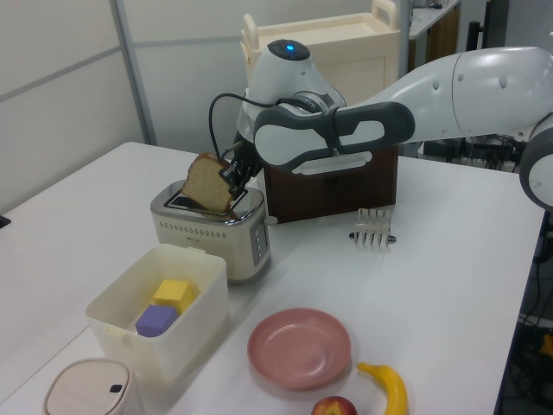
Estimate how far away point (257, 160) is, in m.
0.981
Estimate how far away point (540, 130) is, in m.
0.619
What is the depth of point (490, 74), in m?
0.632
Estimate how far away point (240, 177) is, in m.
1.042
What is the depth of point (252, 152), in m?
0.964
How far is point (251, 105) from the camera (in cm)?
89.6
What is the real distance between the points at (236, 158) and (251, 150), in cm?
4.4
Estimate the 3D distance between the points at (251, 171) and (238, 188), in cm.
5.1
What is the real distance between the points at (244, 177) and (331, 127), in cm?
33.7
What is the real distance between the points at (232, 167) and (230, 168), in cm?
0.5
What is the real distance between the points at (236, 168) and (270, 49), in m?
0.250
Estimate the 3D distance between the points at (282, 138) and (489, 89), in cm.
28.8
